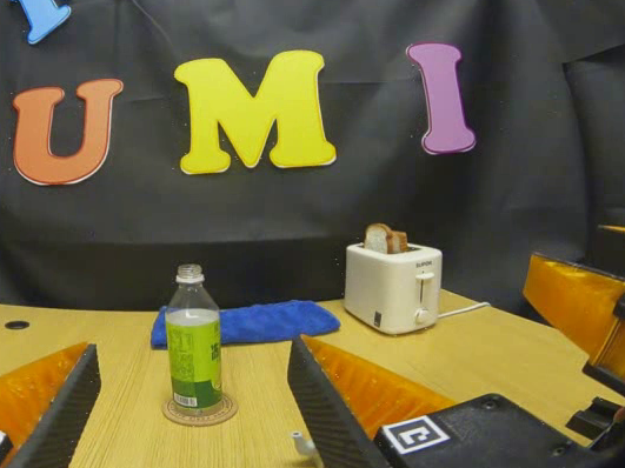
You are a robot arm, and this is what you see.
Input: What depth would a depth sensor at the camera report for the coaster at (199,410), in mm? No need to be exact.
Output: 367 millimeters
Input: Determine whether the spot at (108,347) is positioned farther from the camera than the spot at (470,173).
Output: no
Input: Which is the far one, the spot at (327,306) or the spot at (110,365)?
Output: the spot at (327,306)
Input: Say how far the spot at (470,173) is from the coaster at (199,410). I need it in mm. No need to be exact.
Output: 781 millimeters
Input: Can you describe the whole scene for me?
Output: A wooden-topped table holds an open plastic bottle with a green label standing on a round coaster, a folded blue cloth, and a white toaster with bread in it. Behind the table is a black backdrop with large colorful letters on it. Orange and black gripper parts reach in from the sides and bottom of the view.
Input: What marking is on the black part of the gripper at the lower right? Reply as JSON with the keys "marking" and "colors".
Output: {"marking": "square printed tag with a blocky pattern", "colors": ["black", "white"]}
